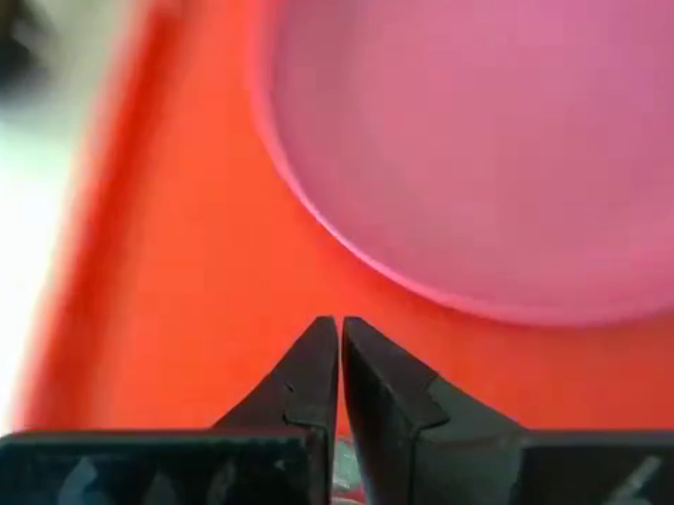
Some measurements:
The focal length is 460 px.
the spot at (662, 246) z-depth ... 212 millimeters
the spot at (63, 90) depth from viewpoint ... 273 millimeters
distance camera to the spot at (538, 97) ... 245 millimeters
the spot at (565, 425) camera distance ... 220 millimeters
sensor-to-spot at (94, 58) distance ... 276 millimeters
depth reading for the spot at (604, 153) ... 236 millimeters
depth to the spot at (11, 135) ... 270 millimeters
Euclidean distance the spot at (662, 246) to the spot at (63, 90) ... 337 millimeters
